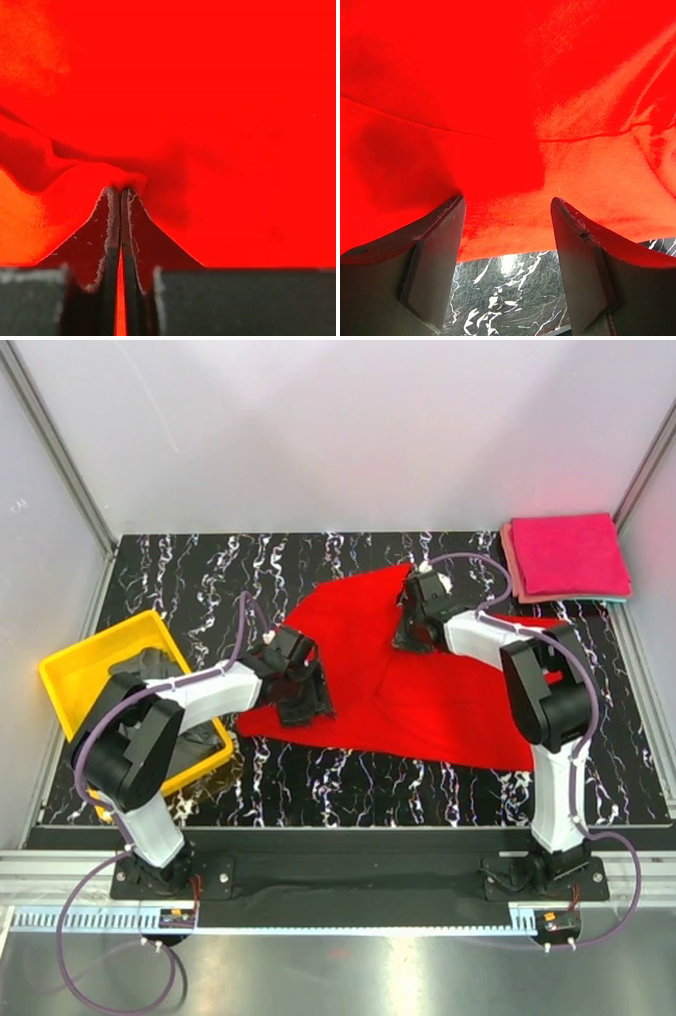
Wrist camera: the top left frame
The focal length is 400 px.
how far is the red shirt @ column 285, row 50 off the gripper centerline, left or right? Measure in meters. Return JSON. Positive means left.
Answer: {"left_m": -0.052}
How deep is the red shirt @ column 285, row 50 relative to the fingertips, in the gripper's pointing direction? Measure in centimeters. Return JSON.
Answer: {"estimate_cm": 2.1}
